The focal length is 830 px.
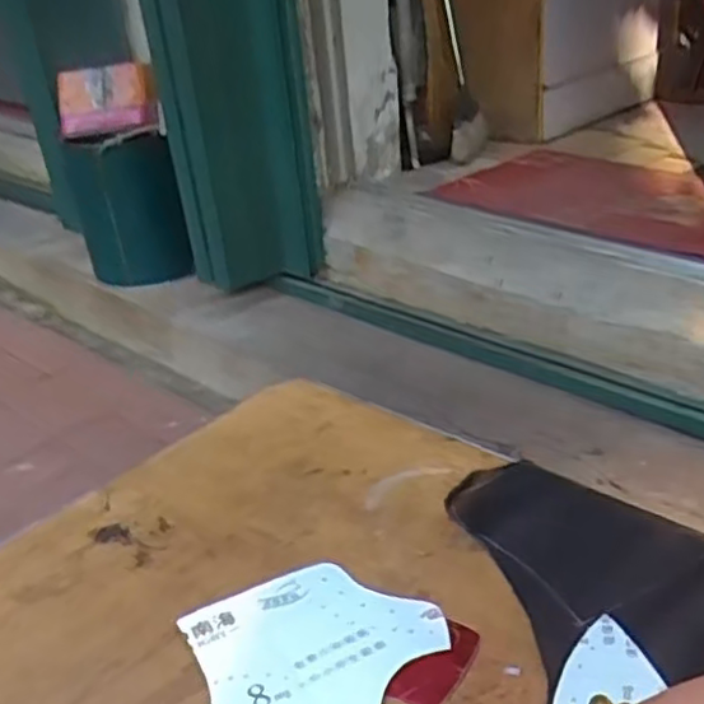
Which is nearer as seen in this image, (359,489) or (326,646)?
(326,646)

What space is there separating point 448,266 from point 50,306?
130.3 centimetres

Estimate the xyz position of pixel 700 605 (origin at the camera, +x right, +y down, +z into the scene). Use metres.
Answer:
(0.226, 0.163, 0.501)

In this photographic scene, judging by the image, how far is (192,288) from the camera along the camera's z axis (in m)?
2.080

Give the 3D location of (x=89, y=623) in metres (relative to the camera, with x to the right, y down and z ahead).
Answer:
(-0.173, 0.180, 0.554)

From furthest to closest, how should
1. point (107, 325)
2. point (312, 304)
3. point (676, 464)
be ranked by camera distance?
point (107, 325)
point (312, 304)
point (676, 464)

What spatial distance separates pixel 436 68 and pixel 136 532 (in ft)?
5.925

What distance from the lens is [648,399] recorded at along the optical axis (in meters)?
1.346

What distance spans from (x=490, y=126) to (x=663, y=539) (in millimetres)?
1935

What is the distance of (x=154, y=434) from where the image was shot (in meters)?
1.759

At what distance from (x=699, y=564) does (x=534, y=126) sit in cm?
200.2

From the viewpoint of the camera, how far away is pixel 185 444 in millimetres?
736

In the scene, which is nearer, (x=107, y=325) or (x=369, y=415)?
(x=369, y=415)

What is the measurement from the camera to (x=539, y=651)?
48.9cm

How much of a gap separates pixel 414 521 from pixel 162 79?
1.316m

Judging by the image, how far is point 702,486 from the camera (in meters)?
1.160

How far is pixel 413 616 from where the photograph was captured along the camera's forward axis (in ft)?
1.720

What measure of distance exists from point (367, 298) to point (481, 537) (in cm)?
127.3

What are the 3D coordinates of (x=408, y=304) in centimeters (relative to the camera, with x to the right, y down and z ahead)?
(12.0, -9.5, 175.1)

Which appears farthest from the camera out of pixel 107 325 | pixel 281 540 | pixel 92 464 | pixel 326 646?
pixel 107 325

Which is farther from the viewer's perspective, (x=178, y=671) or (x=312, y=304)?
(x=312, y=304)

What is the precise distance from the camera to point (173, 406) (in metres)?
1.853

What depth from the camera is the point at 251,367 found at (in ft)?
5.855
